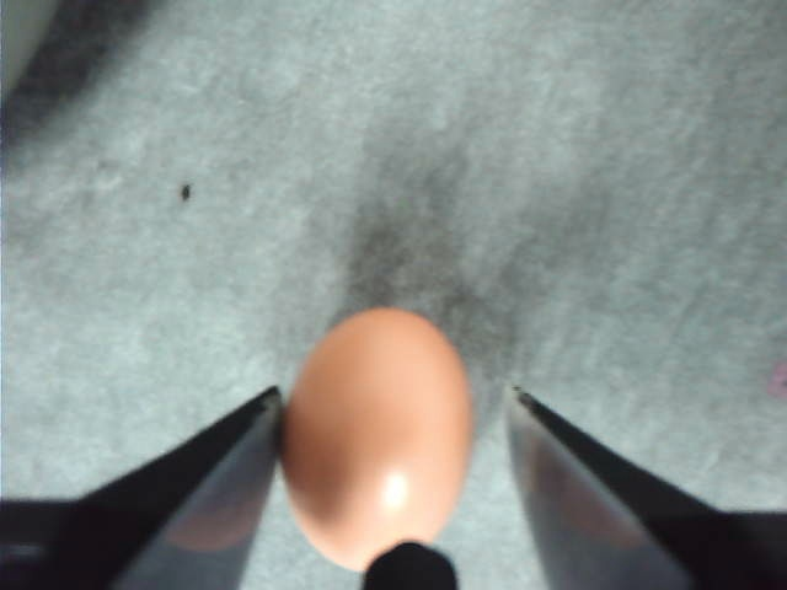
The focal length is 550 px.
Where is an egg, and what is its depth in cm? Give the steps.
Location: (378, 433)
Endpoints: (283, 434), (470, 444)
Apparent span = √((470 - 283)² + (444 - 434)²) = 187 px
Real span ≈ 4.0 cm
Depth = focal length × real span / apparent span = 550 × 4.0 / 187 = 11.8 cm
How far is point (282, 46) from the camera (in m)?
0.140
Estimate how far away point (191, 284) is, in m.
0.150
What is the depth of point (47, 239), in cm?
15.3
